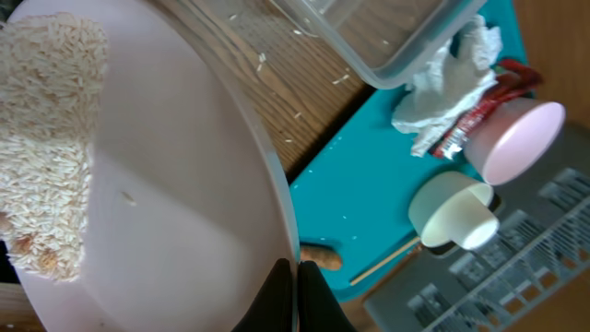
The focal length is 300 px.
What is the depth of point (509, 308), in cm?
81.5
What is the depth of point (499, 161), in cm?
38.1
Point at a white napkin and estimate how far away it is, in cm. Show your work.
Position in the image: (454, 79)
Opposite edges: (400, 131), (500, 36)
Apparent size = √((500 - 400)² + (131 - 36)²) = 138 px
True size ≈ 13.0 cm
Depth = focal length × true size / apparent size = 300 × 13.0 / 138 = 28.3 cm
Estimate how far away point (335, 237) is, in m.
0.413
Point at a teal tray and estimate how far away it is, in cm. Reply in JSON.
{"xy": [355, 187], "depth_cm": 36.7}
